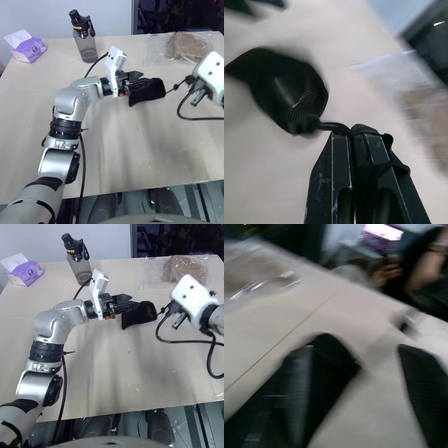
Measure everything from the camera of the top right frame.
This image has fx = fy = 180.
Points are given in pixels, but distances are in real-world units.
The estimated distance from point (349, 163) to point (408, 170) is 21 mm.
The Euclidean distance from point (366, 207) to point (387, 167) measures 15 mm.
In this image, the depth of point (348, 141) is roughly 78 mm.
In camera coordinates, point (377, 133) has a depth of 81 mm.
